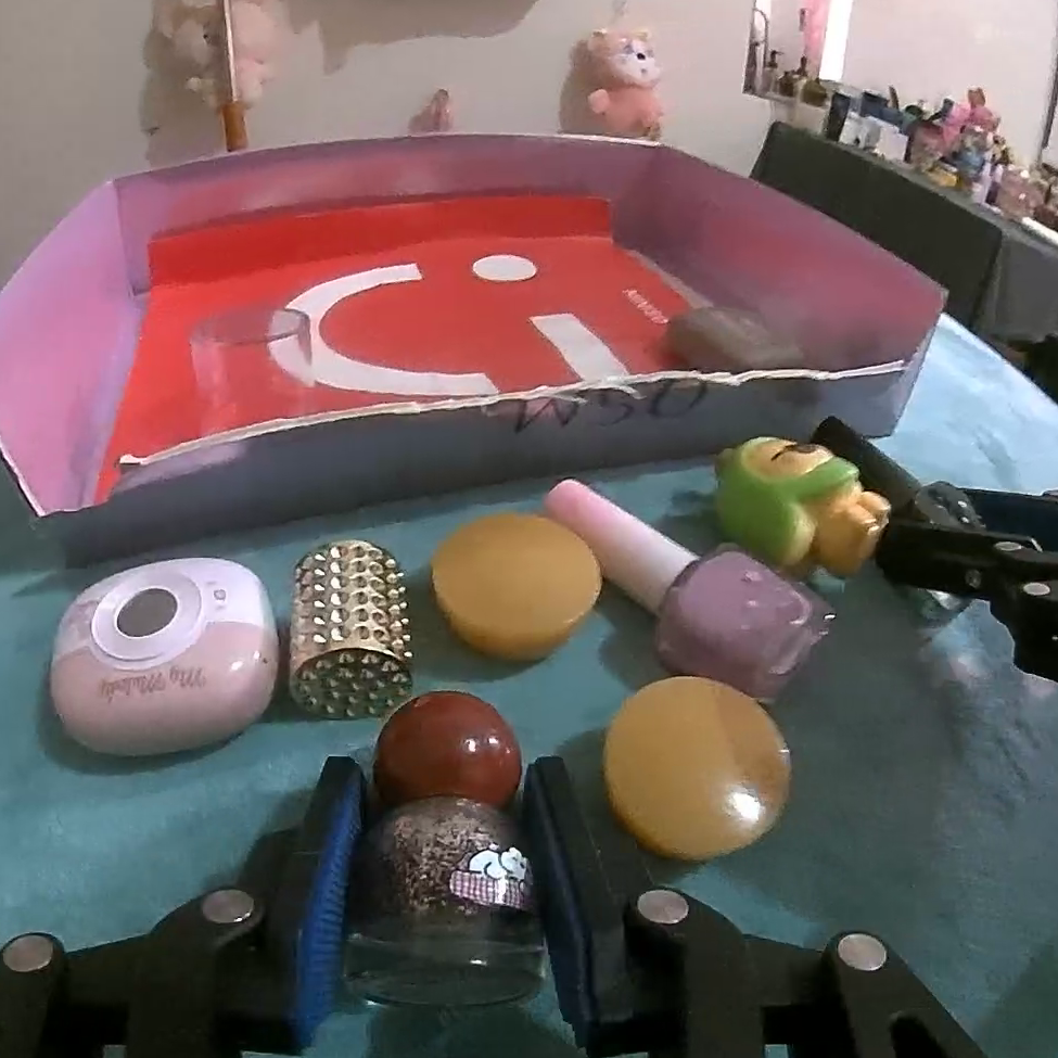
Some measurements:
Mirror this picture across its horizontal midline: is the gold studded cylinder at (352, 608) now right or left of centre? left
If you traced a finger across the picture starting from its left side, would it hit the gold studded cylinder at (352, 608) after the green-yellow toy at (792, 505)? no
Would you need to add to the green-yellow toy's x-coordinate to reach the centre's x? no
